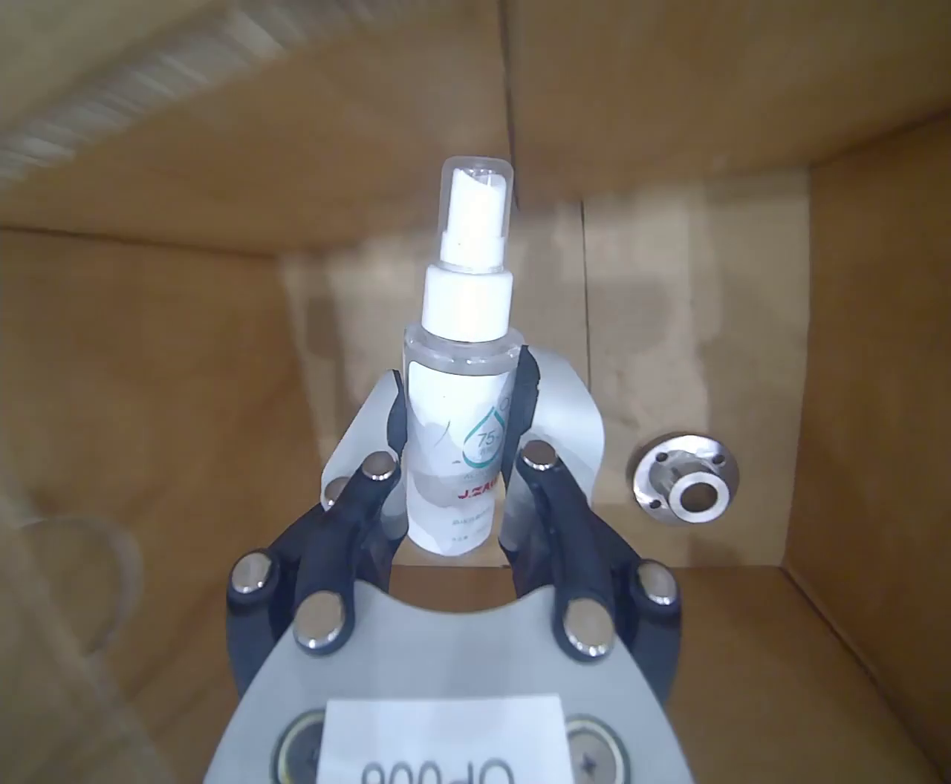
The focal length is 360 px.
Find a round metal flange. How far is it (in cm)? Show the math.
Location: (685, 479)
Edges: (630, 479), (738, 479)
Span in the image = 738 − 630 = 108 px
Real span ≈ 5.8 cm
Depth = focal length × real span ÷ span in the image = 360 × 5.8 ÷ 108 = 19.3 cm
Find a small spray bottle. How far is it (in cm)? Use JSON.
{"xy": [465, 295], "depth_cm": 10.2}
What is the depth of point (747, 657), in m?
0.150
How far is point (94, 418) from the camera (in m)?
0.122
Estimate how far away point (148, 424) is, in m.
0.141
